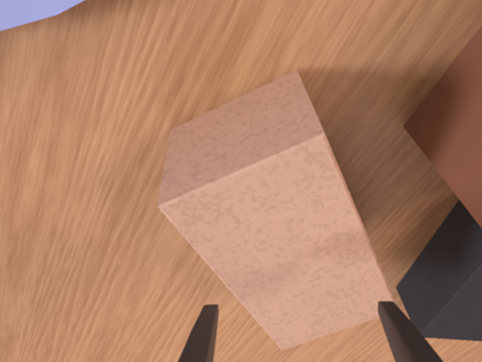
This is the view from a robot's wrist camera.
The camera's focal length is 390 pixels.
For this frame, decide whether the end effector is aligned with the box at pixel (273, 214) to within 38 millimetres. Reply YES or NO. YES
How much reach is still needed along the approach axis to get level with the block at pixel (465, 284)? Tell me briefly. The block at pixel (465, 284): 57 millimetres.
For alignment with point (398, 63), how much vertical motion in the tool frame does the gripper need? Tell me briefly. A correction of 66 millimetres up.
